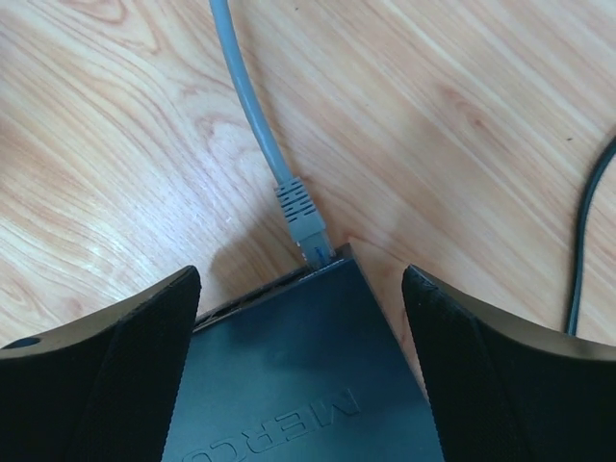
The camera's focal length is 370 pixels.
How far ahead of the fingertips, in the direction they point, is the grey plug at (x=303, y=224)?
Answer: roughly 0.9 centimetres
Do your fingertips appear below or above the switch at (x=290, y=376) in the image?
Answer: above
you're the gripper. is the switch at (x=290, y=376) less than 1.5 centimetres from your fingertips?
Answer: no
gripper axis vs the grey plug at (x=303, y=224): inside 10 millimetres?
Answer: no
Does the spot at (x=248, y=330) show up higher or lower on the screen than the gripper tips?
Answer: lower
